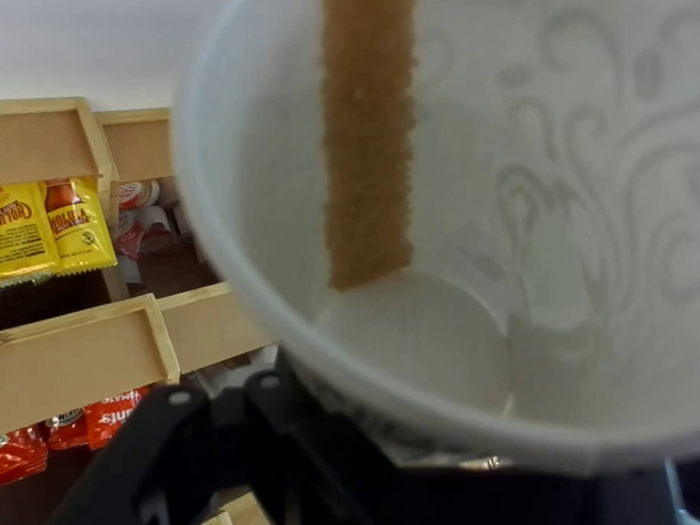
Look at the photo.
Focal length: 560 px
Question: Report the depth value at the surface at <155, 83>. Use a full sentence.
Answer: The surface at <155, 83> has a depth from the camera of 0.358 m.

Question: What's the distance between the surface at <155, 314> and the surface at <21, 295>? Use a full sentence.
Answer: The distance of the surface at <155, 314> from the surface at <21, 295> is about 0.128 m.

Question: Which one is closer to the lens, the surface at <75, 516> or the surface at <21, 295>, in this image? Use a full sentence.
Answer: The nearer to the camera, of the surface at <75, 516> and the surface at <21, 295>, is the surface at <75, 516>.

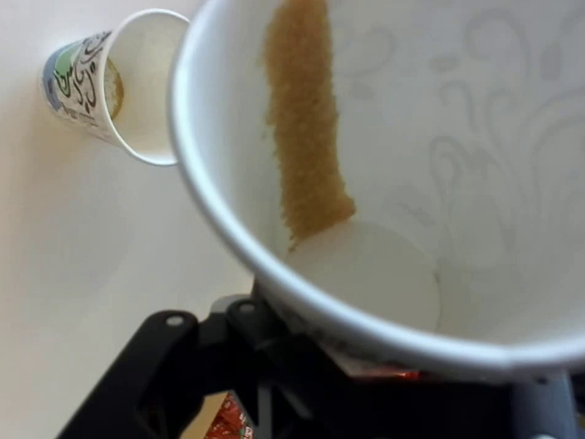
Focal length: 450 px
Question: Report the depth value at the surface at <138, 216>. Use a full sentence.
Answer: The surface at <138, 216> has a depth from the camera of 0.400 m.

Question: What's the distance between the surface at <190, 303> and the standing cup at <94, 81>? Use a full sentence.
Answer: The distance of the surface at <190, 303> from the standing cup at <94, 81> is about 0.279 m.

Question: Which one is closer to the lens, the standing cup at <94, 81> or the surface at <141, 245>, in this image? Use a full sentence.
Answer: The nearer to the camera, of the standing cup at <94, 81> and the surface at <141, 245>, is the standing cup at <94, 81>.

